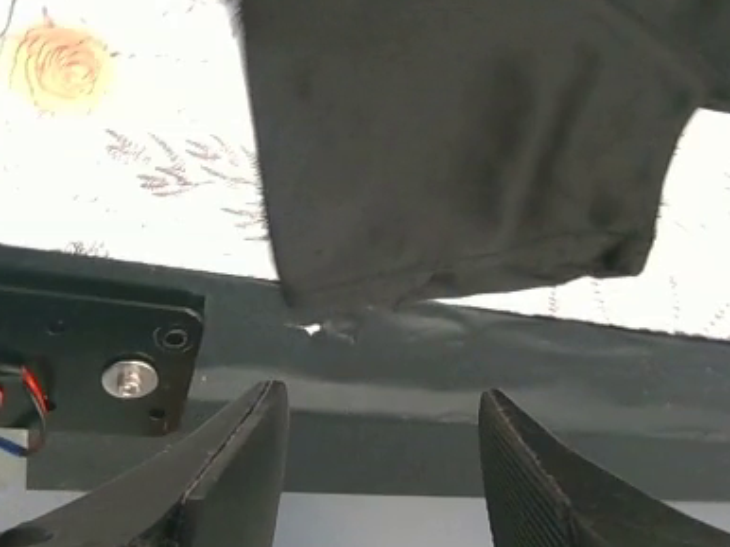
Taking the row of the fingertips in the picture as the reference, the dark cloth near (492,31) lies above it.
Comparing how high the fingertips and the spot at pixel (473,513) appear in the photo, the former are higher.
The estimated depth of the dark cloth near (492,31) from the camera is 219 mm.
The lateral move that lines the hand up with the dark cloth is 33 mm to the right.
